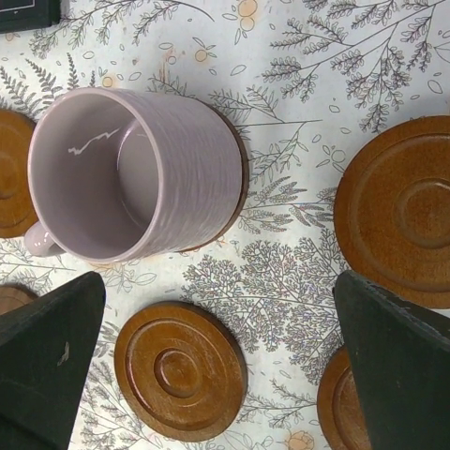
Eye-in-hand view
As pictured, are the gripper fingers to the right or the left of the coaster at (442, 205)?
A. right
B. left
B
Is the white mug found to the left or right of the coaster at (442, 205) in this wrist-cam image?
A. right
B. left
B
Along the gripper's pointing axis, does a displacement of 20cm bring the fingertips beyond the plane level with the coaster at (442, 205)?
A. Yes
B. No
A
